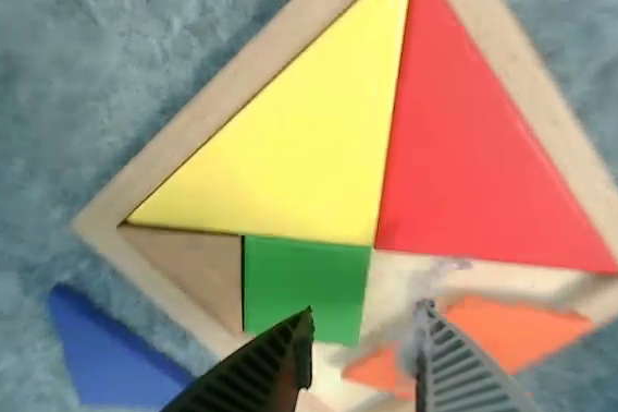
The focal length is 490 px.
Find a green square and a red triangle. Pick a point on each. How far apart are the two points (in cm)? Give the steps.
Green square: pixel (305, 287), depth ~ 14.3 cm
Red triangle: pixel (467, 167), depth ~ 12.4 cm
Offset across the image ~ 5.2 cm
Depth offset = 14.3 - 12.4 = 1.9 cm
Straight-line distance = sqrt(offset across the image**2 + depth offset**2) = sqrt(5.2**2 + 1.9**2) = 5.5 cm
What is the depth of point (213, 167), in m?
0.128
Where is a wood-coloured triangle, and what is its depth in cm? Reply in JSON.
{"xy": [196, 269], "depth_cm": 14.4}
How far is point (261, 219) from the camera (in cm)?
13.4
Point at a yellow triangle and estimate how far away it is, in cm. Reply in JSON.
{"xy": [294, 155], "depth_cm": 12.6}
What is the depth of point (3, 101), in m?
0.134
